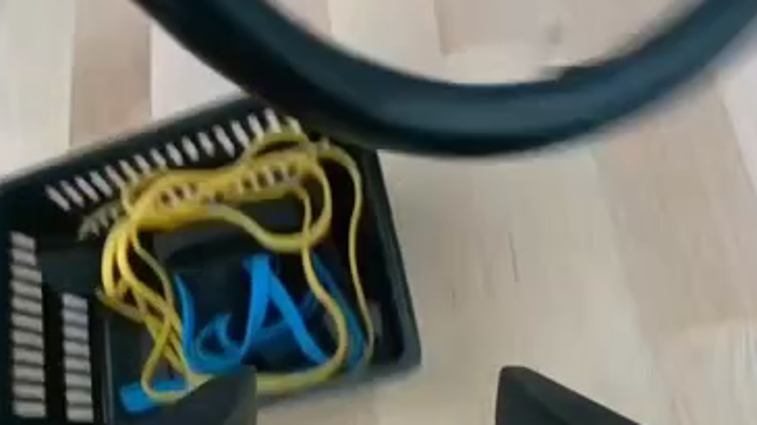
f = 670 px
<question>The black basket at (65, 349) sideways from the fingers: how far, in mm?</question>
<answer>114 mm left or so.</answer>
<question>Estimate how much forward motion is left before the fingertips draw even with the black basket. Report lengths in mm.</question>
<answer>It's 156 mm.</answer>
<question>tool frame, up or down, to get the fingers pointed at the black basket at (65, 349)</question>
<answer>Go down.</answer>
